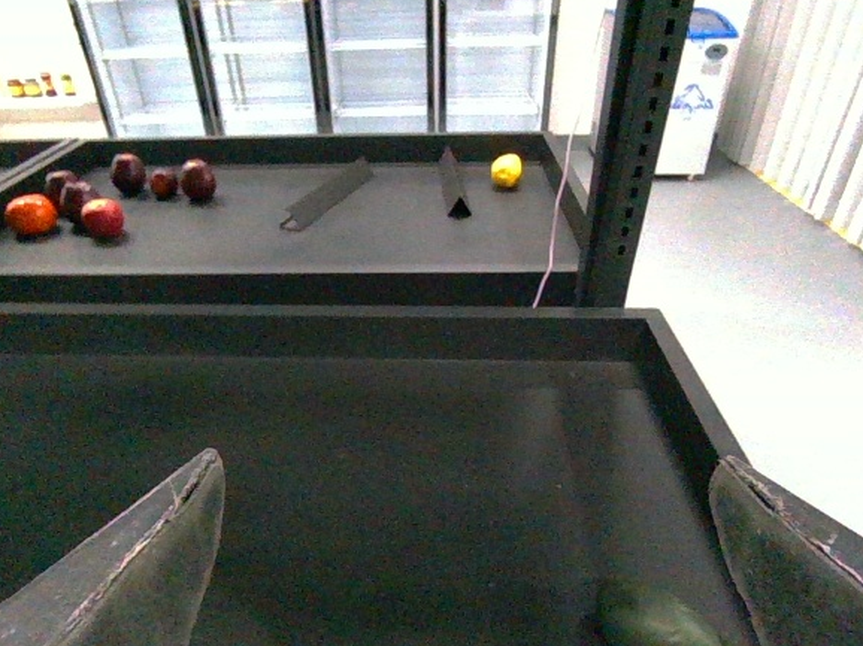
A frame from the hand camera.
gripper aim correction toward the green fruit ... Right: 16.5 cm, then down: 33.8 cm
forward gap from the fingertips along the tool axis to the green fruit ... 20.3 cm
